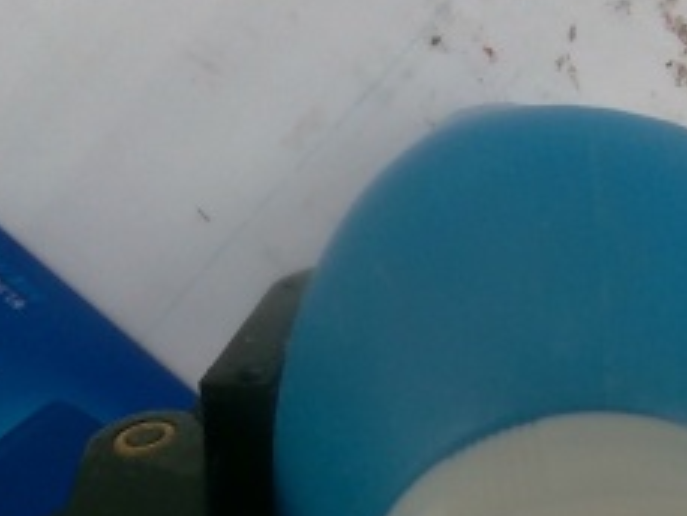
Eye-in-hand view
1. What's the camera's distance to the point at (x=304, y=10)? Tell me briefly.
The point at (x=304, y=10) sits about 21 cm away.
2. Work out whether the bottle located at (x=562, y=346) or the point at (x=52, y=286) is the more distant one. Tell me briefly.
That's the point at (x=52, y=286).
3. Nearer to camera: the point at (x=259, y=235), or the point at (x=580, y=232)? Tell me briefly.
The point at (x=580, y=232).
